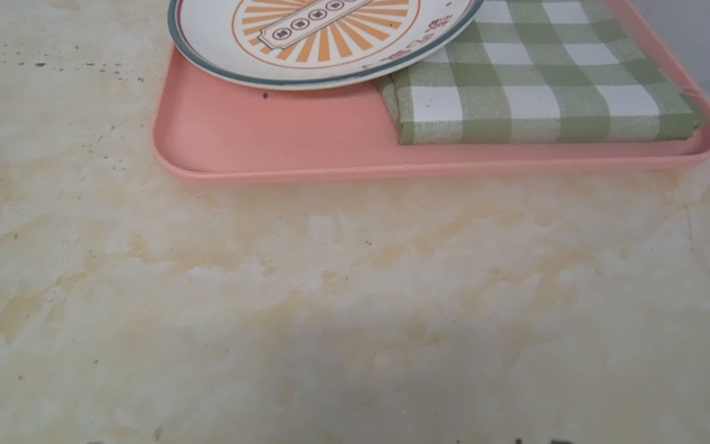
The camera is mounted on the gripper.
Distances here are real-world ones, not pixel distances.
Measured point to point, pixel (x=619, y=363) and pixel (x=199, y=79) are 25.0cm apart.
Pixel (x=199, y=79) is at a depth of 25.7cm.
The actual distance between pixel (x=376, y=331) and pixel (x=171, y=382) is close to 8.3cm.
In this image, the depth of pixel (x=247, y=305) is roughly 18.7cm.
Relative to the camera, pixel (x=549, y=219) sits at a depth of 21.9cm.
From the look of it, pixel (x=171, y=382) is 16.9cm from the camera.
The z-distance from the camera to pixel (x=619, y=363) is 18.5cm.
The distance of pixel (x=549, y=219) from pixel (x=247, y=305) is about 14.7cm.
